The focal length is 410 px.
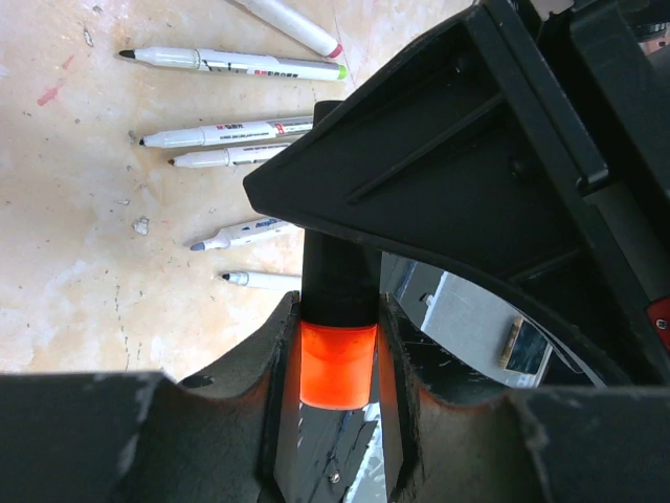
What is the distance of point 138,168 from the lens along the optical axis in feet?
0.654

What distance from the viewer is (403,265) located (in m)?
0.365

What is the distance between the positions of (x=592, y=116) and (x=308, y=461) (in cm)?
33.4

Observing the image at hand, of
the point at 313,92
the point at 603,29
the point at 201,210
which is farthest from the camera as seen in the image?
the point at 313,92

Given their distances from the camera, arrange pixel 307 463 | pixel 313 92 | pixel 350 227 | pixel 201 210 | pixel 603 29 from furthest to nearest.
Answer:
pixel 307 463
pixel 313 92
pixel 201 210
pixel 350 227
pixel 603 29

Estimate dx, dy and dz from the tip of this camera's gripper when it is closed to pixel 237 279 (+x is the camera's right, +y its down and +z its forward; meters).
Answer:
(-0.063, -0.003, 0.097)

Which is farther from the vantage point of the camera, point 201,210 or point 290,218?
point 201,210

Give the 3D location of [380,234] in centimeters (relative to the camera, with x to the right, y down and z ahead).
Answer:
(1.1, -0.5, 11.3)

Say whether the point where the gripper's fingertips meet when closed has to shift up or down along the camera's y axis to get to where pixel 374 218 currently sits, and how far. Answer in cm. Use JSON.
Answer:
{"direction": "up", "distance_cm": 2.8}

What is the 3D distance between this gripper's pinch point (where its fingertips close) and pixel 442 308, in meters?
0.305

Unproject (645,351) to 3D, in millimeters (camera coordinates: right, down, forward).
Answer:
(63, 21, 84)

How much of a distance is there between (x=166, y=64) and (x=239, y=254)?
0.109 metres

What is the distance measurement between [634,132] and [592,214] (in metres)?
0.019

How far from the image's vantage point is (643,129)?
83 millimetres

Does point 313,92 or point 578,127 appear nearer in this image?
point 578,127

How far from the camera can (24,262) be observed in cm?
17.6

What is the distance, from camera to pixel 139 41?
7.34 inches

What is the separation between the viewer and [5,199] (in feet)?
0.547

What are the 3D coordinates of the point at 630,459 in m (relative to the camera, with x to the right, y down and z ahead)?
(0.022, 0.016, 0.031)

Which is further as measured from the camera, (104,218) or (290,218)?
(104,218)

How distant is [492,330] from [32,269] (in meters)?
0.504

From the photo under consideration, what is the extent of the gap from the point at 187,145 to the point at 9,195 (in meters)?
0.078

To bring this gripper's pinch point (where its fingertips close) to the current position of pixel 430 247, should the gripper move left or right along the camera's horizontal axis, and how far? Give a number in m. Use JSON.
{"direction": "right", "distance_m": 0.023}

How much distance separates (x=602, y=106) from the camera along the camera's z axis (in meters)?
0.088

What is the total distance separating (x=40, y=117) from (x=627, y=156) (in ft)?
0.678

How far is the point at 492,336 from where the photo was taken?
544 millimetres

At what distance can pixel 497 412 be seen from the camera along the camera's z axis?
0.131 ft
